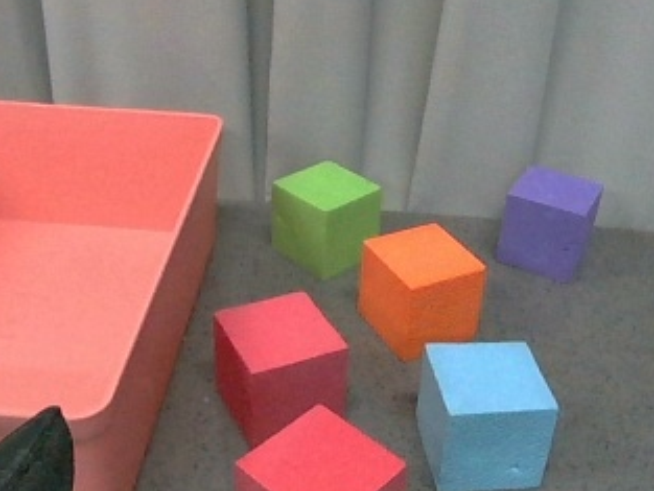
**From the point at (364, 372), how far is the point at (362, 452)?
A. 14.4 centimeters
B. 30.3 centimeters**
A

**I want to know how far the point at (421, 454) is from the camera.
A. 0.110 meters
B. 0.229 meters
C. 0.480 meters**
C

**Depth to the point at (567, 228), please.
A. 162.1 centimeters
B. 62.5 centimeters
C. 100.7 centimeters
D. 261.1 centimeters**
B

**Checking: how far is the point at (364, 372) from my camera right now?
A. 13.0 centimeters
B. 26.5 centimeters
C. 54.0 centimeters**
C

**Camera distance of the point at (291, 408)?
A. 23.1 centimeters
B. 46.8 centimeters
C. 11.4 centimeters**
B

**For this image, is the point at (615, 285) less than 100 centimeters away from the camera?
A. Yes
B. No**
A

